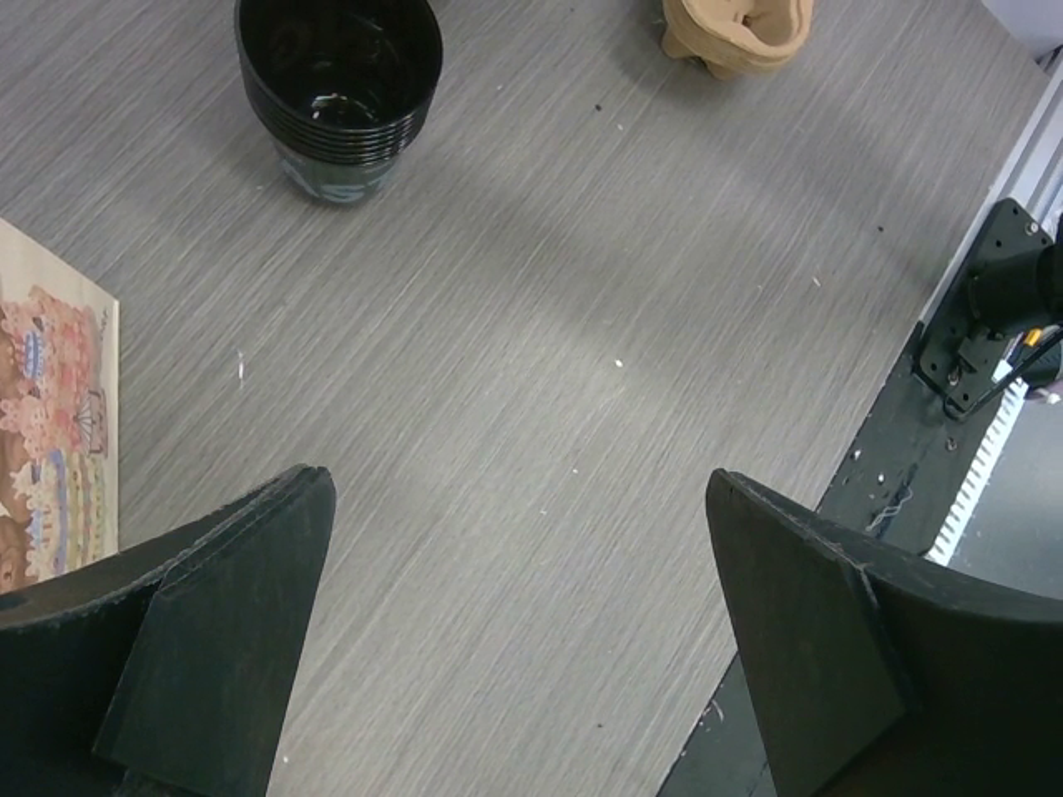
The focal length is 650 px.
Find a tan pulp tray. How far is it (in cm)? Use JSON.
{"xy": [736, 34], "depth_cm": 43.2}
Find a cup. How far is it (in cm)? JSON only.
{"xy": [341, 73], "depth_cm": 36.1}
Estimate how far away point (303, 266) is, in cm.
39.5
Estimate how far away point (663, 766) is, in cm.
43.1
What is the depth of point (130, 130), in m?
0.373
